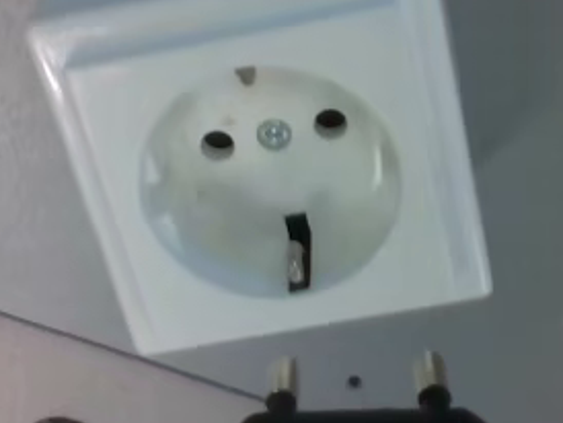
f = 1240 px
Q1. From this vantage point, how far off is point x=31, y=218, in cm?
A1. 25.5 cm

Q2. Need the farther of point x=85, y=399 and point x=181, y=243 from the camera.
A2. point x=85, y=399

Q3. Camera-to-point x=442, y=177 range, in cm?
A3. 19.0 cm

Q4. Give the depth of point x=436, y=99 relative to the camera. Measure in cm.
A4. 18.5 cm

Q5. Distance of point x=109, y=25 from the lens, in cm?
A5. 18.2 cm

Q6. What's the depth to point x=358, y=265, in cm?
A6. 19.7 cm

